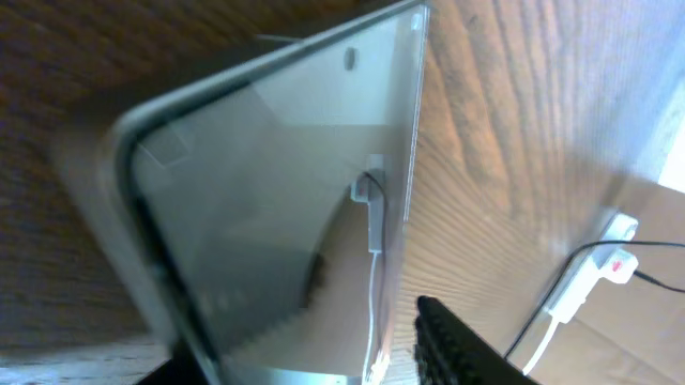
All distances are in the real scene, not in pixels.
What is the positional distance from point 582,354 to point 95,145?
1.180 m

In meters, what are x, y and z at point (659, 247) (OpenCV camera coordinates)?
(0.797, 0.138, 0.873)

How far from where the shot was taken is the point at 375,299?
0.122 metres

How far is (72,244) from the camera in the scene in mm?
59

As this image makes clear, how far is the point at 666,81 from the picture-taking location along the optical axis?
34.6 cm

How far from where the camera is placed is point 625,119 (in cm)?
30.2

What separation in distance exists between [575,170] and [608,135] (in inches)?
2.18

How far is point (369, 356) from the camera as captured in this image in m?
0.139

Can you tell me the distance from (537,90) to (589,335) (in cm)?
106.4

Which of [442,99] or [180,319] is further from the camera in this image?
[442,99]

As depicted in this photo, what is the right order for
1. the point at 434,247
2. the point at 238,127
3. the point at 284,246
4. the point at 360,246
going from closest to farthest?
the point at 238,127
the point at 284,246
the point at 360,246
the point at 434,247

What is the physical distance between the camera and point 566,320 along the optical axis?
579 mm

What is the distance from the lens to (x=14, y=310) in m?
0.058

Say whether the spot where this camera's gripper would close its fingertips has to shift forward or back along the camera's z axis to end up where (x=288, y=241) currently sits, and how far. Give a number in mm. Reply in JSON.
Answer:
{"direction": "back", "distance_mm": 17}

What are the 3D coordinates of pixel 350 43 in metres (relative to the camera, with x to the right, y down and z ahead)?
(0.001, -0.028, 0.064)

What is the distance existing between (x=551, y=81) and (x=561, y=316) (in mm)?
553

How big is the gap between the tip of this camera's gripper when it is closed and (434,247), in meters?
0.076

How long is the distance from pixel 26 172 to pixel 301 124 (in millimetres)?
42

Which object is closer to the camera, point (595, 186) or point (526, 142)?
point (526, 142)

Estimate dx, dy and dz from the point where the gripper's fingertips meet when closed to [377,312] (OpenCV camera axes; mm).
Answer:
(13, 10, 33)

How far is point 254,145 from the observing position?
0.060 m

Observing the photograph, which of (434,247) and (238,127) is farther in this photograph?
(434,247)

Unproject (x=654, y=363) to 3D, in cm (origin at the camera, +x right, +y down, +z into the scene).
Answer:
(76.0, 41.9, 84.9)

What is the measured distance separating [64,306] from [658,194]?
1.240 metres

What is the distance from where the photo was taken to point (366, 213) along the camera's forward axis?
0.095 metres

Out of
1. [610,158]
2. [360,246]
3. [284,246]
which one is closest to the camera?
[284,246]

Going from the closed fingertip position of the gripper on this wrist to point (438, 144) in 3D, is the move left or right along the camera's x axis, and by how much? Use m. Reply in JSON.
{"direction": "right", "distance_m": 0.033}
